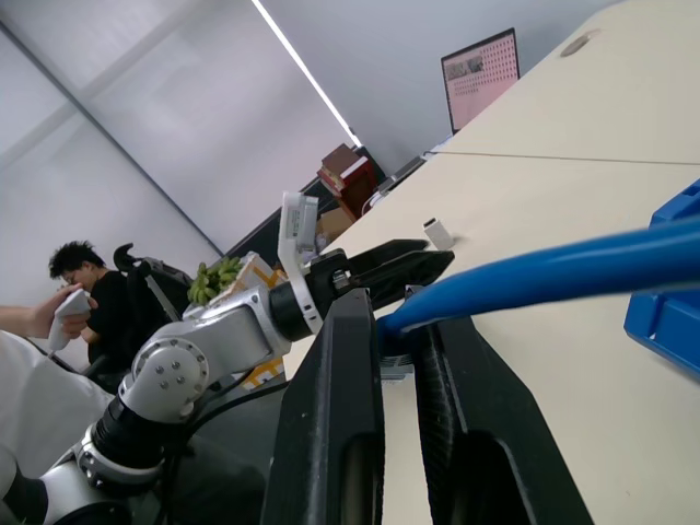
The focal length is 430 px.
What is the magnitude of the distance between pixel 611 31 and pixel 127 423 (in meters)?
0.774

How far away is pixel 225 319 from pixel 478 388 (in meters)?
0.263

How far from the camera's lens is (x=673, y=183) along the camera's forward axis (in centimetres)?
31.1

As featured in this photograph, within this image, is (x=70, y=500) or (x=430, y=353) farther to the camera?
(x=70, y=500)

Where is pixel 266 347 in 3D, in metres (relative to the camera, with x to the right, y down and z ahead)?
(-0.057, 0.060, 0.314)

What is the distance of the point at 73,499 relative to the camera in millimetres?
287

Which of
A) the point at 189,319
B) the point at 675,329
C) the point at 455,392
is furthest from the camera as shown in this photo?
the point at 189,319

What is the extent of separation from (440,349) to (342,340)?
16 mm

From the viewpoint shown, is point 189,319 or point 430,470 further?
point 189,319

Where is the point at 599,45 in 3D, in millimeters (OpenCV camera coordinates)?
(365, -314, 605)

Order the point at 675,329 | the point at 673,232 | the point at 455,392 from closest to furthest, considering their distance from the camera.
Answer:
the point at 673,232 < the point at 455,392 < the point at 675,329

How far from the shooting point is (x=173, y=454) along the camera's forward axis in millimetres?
324

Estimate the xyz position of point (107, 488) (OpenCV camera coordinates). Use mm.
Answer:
(-166, 157, 300)

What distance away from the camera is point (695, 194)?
0.198 m

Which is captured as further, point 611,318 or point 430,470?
point 611,318

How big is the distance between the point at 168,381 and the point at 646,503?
0.902 ft

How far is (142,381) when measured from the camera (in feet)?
0.962

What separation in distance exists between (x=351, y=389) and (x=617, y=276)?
0.121 feet

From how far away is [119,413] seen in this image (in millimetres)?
303

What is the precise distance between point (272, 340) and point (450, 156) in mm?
473

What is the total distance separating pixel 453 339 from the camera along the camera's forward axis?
72 mm

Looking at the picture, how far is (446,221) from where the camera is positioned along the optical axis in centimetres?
49.8

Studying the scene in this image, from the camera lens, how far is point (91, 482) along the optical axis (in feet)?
0.973
